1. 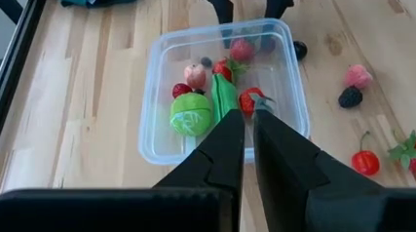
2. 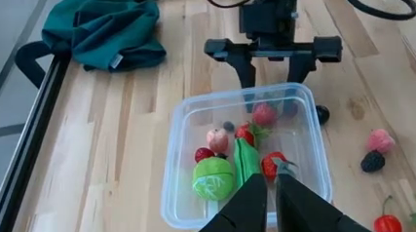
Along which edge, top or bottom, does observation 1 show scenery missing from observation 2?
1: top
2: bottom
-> 2
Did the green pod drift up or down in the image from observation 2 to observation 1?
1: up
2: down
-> 1
